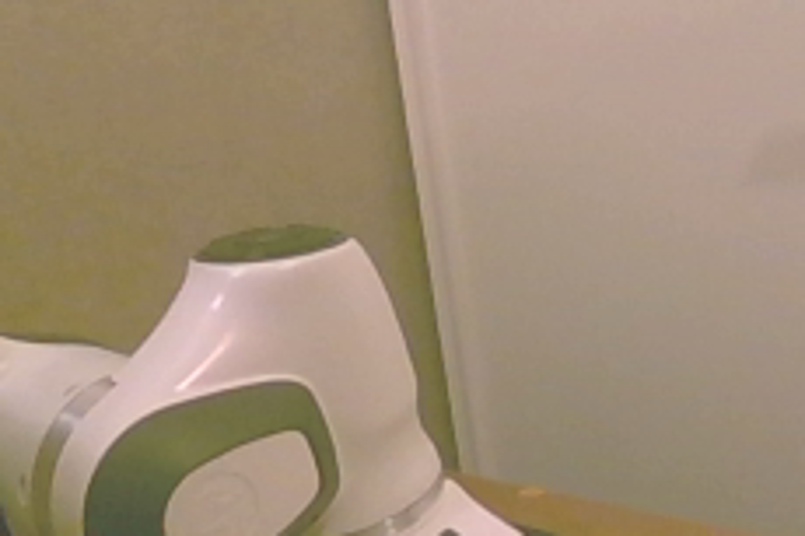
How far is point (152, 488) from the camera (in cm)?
52.2
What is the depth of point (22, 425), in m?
0.579
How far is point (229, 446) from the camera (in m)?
0.536
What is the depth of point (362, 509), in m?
0.605
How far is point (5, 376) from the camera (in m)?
0.605
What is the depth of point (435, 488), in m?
0.628
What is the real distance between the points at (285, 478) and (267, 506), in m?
0.013
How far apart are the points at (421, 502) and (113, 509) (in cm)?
14.8
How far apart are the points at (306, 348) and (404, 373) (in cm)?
5.4
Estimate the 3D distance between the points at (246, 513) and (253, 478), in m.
0.014
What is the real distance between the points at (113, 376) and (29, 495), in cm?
5.9
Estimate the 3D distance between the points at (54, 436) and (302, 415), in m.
0.101
